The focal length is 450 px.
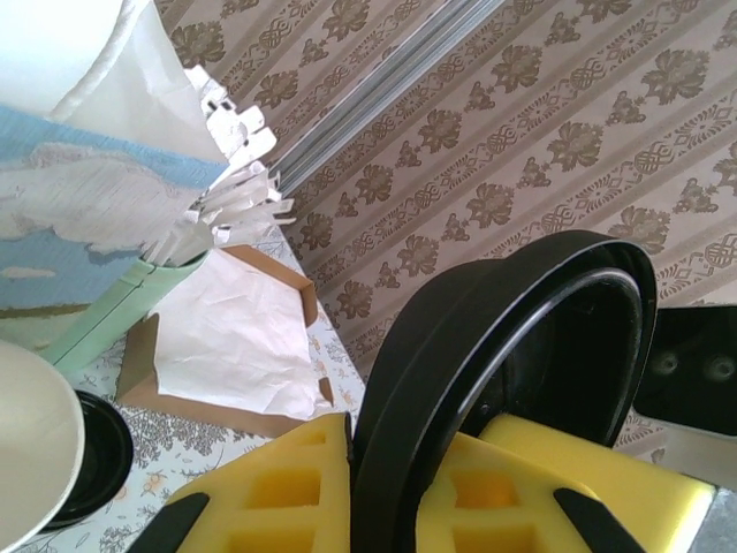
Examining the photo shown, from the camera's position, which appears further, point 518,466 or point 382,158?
point 382,158

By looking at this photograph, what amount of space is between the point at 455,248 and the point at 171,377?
44.9cm

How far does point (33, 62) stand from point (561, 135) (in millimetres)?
605

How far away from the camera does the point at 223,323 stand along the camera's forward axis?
46.5 centimetres

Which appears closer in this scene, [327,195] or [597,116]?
[597,116]

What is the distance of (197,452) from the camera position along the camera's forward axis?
0.406 metres

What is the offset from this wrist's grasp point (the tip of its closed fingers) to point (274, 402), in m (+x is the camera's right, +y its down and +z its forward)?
(-0.096, 0.086, 0.337)

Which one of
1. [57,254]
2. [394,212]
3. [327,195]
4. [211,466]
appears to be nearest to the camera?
[57,254]

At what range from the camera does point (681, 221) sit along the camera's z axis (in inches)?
21.63

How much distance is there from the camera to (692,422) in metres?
0.148

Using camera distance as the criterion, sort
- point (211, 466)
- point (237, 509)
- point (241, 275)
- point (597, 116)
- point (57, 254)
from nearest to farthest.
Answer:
1. point (237, 509)
2. point (57, 254)
3. point (211, 466)
4. point (241, 275)
5. point (597, 116)

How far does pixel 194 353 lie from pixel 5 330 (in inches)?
7.50

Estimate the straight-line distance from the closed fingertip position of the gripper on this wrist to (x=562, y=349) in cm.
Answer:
5.3

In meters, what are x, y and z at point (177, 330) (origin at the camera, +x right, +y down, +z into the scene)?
(-0.179, 0.049, 0.410)

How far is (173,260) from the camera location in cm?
28.3

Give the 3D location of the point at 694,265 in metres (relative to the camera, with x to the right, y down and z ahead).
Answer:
(0.396, -0.014, 0.545)

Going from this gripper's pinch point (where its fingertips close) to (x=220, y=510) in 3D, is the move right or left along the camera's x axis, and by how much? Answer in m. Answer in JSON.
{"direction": "left", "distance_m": 0.022}

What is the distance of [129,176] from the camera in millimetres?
168

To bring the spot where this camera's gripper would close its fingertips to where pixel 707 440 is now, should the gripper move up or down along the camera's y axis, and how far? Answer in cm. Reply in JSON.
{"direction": "down", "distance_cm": 2.2}

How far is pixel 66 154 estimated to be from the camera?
0.145 meters

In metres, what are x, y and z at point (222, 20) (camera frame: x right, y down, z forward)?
(-0.163, -0.280, 0.485)

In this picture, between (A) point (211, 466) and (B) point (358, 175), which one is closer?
(A) point (211, 466)

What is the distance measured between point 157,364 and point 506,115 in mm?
552

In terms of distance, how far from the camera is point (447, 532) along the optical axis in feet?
0.183

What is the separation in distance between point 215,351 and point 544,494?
40.8cm

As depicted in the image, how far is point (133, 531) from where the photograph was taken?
33.1 centimetres

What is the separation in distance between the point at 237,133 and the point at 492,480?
0.291 m
